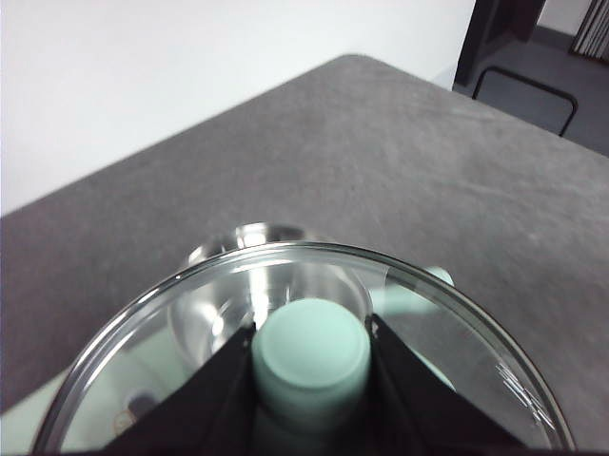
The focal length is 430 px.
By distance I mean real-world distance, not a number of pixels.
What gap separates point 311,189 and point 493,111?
1.369ft

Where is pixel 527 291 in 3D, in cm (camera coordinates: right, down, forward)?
(26.2, 7.7, 52.8)

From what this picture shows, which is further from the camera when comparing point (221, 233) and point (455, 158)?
point (455, 158)

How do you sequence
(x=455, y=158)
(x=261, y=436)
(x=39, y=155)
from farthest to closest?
(x=455, y=158) → (x=39, y=155) → (x=261, y=436)

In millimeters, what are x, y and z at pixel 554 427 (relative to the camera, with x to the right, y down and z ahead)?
(74, 61, 132)

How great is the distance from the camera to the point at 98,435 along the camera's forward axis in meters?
0.137

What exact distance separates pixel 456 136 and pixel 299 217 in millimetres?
342

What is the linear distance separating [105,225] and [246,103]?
1.163ft

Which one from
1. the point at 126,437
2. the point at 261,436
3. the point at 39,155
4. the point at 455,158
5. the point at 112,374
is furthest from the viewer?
the point at 455,158

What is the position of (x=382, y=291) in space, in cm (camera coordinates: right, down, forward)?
(2.9, 2.6, 17.8)

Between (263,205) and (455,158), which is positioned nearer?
(263,205)

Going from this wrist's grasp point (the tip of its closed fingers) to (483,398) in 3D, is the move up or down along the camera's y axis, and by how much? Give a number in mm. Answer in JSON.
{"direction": "down", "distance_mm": 29}

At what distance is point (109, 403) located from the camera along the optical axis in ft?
0.471

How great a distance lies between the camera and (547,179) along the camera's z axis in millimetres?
681

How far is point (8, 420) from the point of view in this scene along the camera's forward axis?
30.7 centimetres

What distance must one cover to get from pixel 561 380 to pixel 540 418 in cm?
37.9

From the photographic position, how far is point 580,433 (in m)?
0.413

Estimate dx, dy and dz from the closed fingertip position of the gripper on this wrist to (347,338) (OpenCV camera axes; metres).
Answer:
(0.008, -0.003, -0.019)

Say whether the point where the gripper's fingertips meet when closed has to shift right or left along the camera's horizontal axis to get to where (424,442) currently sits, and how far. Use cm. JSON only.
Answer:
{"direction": "right", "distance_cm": 1.7}

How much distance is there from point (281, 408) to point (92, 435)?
77 mm

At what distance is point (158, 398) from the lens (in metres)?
0.151

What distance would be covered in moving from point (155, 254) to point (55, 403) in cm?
41.1

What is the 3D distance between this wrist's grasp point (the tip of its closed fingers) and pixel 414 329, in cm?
6.1

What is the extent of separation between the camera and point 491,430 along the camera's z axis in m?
0.070

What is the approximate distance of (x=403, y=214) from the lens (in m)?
0.607

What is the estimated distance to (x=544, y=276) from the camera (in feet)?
1.789

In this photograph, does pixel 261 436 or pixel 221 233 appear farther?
pixel 221 233
